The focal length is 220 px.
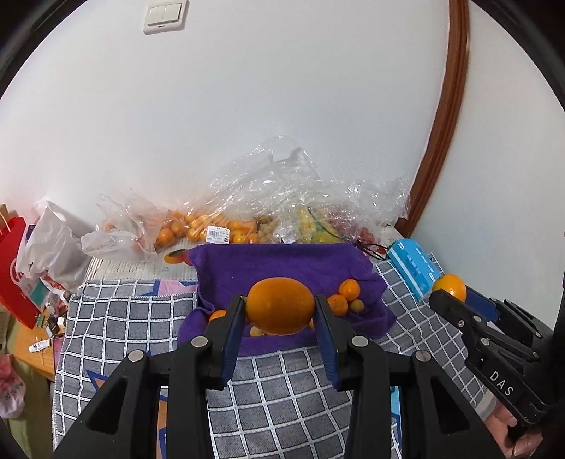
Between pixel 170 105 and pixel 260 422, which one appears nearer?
pixel 260 422

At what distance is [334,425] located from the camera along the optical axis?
0.22 meters

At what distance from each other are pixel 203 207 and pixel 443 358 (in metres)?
0.61

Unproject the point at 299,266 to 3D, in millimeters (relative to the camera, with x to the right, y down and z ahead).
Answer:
(45, 44, 461)

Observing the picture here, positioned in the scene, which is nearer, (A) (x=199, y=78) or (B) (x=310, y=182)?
(A) (x=199, y=78)

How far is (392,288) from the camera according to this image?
0.45 metres

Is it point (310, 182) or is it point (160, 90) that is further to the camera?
point (310, 182)

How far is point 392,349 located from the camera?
324 millimetres

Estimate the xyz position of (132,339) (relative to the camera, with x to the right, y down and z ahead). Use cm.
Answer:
(-23.9, 15.3, 27.1)

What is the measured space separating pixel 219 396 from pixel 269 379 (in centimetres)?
7.9

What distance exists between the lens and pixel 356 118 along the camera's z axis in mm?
456

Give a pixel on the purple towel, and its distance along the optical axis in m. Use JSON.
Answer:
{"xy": [283, 261], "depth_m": 0.460}

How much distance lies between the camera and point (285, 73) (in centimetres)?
35.6

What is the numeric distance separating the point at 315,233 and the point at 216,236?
8.91 inches

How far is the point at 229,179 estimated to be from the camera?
0.43 m

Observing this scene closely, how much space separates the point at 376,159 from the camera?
1.799ft

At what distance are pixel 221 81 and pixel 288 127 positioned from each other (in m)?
0.19

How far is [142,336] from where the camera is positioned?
280 millimetres
